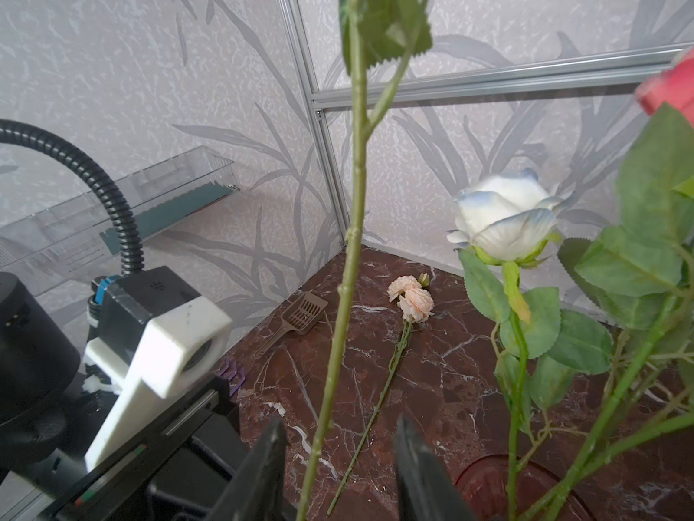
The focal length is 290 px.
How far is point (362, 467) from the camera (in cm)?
45.1
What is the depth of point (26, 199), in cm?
45.9
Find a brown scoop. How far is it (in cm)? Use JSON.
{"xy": [305, 311], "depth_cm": 73.1}
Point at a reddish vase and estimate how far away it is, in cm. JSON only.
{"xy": [481, 482], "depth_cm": 23.7}
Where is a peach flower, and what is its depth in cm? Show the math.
Location: (414, 302)
Edges: (402, 310), (432, 298)
Span in the image = √((432 − 402)² + (310 − 298)²) = 32 px
Physical span ≈ 6.5 cm
Distance from the camera = focal length × physical span ÷ span in the image = 290 × 6.5 ÷ 32 = 58.9 cm
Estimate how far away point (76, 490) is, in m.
0.12
